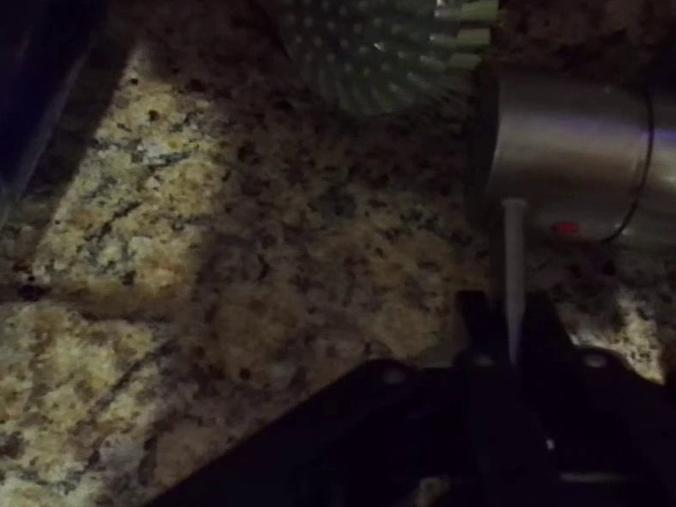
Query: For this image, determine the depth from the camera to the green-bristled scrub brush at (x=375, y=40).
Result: 18.0 cm
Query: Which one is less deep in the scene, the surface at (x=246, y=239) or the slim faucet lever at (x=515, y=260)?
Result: The slim faucet lever at (x=515, y=260)
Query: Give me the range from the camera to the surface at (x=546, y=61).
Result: 22.6 cm
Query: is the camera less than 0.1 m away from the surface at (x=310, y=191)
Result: No
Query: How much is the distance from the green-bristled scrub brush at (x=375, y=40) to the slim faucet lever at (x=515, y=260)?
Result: 7.5 cm
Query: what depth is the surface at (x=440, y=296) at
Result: 20.9 cm
